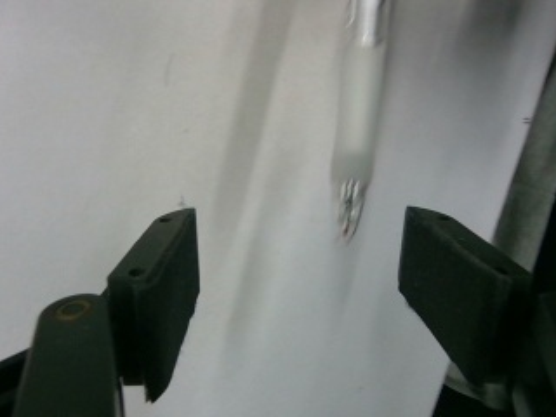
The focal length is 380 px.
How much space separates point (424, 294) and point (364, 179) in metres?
0.079

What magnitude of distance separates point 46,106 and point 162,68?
0.053 meters

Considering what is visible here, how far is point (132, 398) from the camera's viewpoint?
162 millimetres

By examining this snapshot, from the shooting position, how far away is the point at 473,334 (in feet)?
0.249

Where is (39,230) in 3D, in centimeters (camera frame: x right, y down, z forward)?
(-10.4, 0.9, 16.0)

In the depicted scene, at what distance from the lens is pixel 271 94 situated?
0.532ft

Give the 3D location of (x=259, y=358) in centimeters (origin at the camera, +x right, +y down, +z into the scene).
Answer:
(-0.8, 6.6, 16.5)

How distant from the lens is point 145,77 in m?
0.160

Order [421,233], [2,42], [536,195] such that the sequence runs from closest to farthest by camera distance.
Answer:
1. [421,233]
2. [2,42]
3. [536,195]

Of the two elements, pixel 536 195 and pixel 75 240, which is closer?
pixel 75 240

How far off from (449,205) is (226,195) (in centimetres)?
9.8

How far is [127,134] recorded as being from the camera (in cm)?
16.0

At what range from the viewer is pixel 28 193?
159mm

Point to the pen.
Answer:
[357, 131]

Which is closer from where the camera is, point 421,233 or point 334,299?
point 421,233

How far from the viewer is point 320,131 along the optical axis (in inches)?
6.44

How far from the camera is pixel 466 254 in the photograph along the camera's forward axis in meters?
0.078
